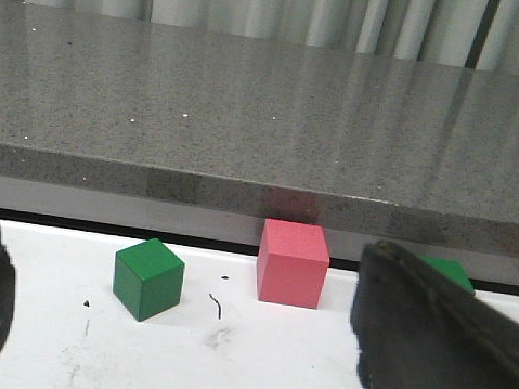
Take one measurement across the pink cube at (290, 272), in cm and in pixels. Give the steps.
Physical size ≈ 8.2 cm
Edges: (286, 303), (299, 223)
Apparent size = √((299 - 286)² + (303 - 223)²) = 81 px
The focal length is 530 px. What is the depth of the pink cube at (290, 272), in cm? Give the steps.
Distance from the camera = focal length × physical size / apparent size = 530 × 8.2 / 81 = 53.7 cm
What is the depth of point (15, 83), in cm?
72.1
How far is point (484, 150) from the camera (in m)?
0.721
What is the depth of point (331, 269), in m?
0.598
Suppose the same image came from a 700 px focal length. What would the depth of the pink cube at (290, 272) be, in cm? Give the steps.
Distance from the camera = focal length × physical size / apparent size = 700 × 8.2 / 81 = 70.9 cm
